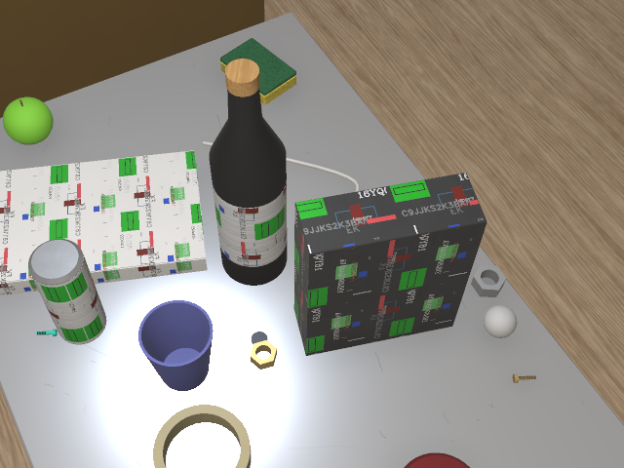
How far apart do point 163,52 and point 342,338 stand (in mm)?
625

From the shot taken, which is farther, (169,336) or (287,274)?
(287,274)

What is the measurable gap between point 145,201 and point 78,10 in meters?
0.347

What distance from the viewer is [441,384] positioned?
90.4 centimetres

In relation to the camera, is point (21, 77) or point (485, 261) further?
point (21, 77)

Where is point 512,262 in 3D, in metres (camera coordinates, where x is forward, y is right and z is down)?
(1.767, 0.417, 0.060)

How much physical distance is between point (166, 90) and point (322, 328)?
0.442 metres

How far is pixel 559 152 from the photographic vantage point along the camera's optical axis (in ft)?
6.360

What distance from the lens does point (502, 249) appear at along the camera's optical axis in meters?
1.786

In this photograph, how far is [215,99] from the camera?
112.9 centimetres

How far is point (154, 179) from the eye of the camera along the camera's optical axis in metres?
1.019

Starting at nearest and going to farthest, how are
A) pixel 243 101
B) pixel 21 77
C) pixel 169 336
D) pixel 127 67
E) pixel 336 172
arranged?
pixel 243 101
pixel 169 336
pixel 336 172
pixel 21 77
pixel 127 67

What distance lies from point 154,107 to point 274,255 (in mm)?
313

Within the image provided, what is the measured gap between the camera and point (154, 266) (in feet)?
3.133

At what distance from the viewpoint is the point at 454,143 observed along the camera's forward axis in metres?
1.947

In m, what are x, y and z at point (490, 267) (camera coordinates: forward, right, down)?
(0.968, 0.204, 0.038)

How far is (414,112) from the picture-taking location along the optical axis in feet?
6.558
